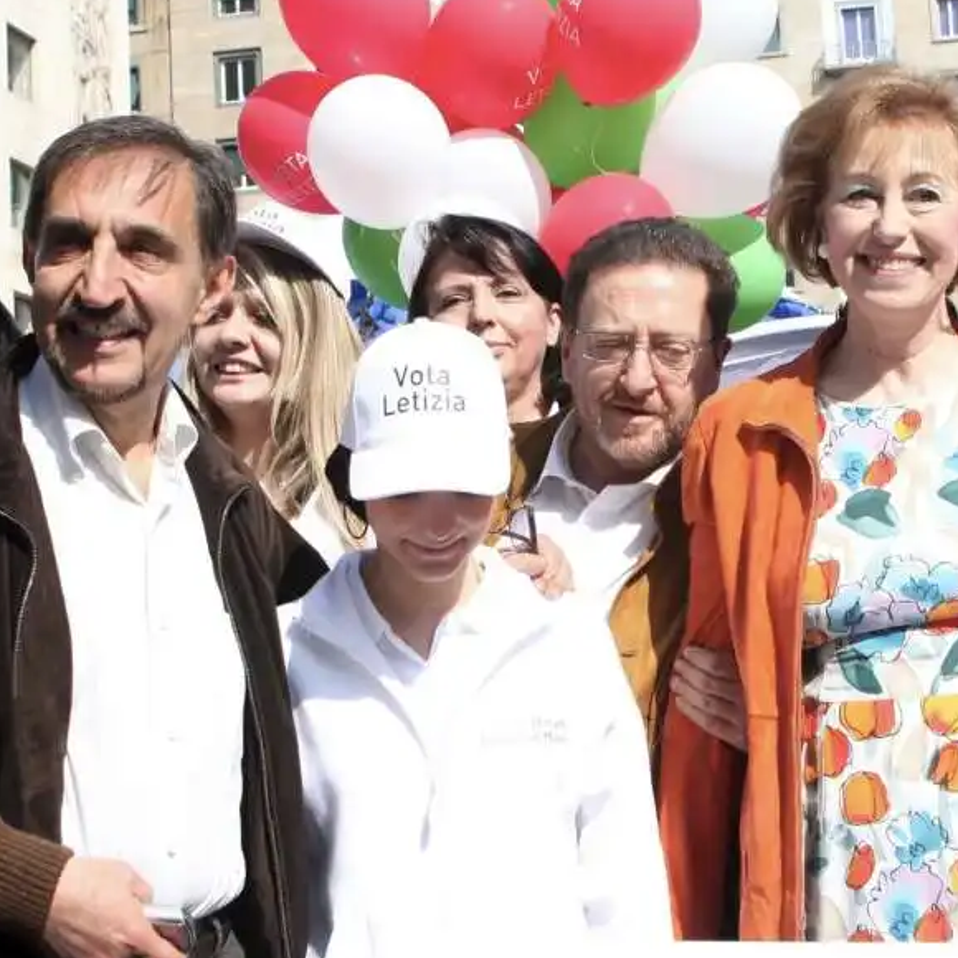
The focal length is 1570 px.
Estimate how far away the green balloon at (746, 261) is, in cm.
460.5
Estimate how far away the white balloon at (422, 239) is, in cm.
371.7
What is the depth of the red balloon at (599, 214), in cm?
403.5
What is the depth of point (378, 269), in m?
4.72
